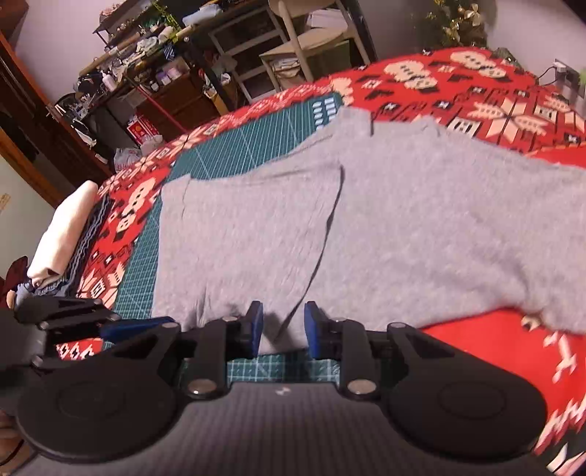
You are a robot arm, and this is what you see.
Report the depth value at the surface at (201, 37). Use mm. It's 1367 mm away.
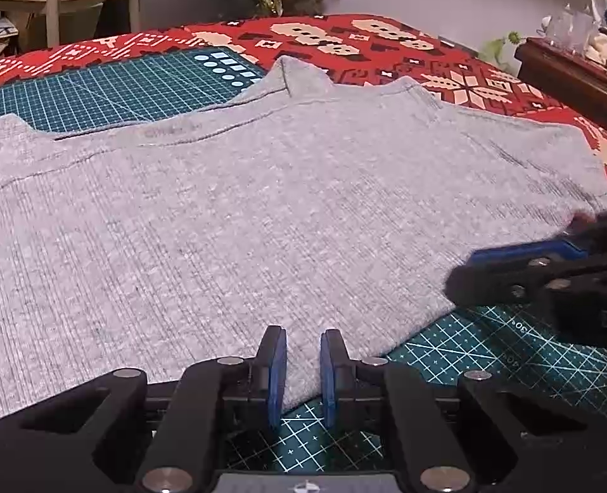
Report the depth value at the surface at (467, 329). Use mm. It's 195 mm away.
